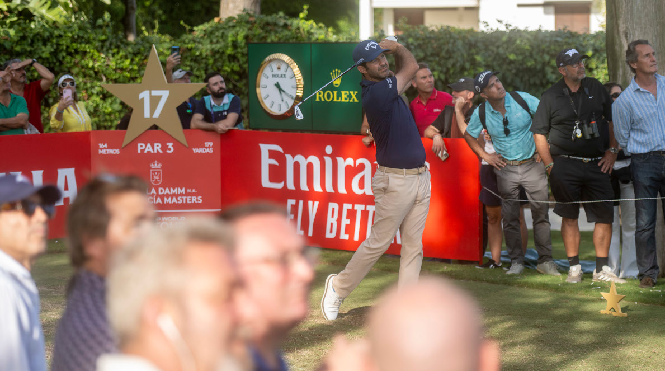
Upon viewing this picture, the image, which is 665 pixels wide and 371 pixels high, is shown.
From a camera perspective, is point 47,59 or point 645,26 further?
point 47,59

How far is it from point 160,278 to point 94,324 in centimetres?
166

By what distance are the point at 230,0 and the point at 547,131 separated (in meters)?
19.4

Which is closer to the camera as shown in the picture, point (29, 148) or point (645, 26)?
point (645, 26)

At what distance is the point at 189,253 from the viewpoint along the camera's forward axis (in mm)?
3094

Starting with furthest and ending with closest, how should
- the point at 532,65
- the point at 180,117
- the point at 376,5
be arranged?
the point at 376,5 → the point at 532,65 → the point at 180,117

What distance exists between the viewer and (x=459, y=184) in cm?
1659

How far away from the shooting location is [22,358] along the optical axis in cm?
472

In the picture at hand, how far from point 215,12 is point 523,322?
61.3 meters

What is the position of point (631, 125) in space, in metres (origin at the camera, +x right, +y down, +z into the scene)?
(2.69, -0.54, 14.15)

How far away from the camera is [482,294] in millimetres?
14261

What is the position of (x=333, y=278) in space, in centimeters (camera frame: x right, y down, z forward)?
(1, 75, 1270)

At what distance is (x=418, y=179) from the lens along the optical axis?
1247 cm

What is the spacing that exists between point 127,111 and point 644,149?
14.0m

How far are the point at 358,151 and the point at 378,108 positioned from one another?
5.37 meters

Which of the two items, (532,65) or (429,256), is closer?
(429,256)

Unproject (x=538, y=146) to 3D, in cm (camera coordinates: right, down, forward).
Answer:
(196, -37, 1496)

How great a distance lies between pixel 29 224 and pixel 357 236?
12.6 meters

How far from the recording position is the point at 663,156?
46.0ft

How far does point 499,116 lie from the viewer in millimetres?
15616

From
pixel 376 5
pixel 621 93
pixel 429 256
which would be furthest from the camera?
pixel 376 5

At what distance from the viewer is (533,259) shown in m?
16.9

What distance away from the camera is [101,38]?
2618cm
